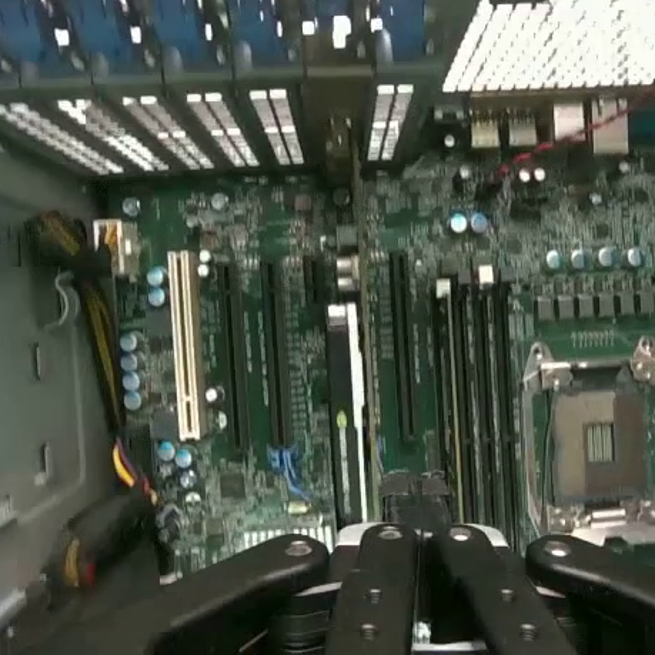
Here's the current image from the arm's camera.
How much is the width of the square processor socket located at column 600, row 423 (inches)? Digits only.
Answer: 1.8
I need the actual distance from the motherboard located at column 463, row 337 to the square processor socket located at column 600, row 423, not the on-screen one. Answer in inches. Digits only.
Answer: 3.2
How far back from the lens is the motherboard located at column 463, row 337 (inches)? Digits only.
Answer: 10.8
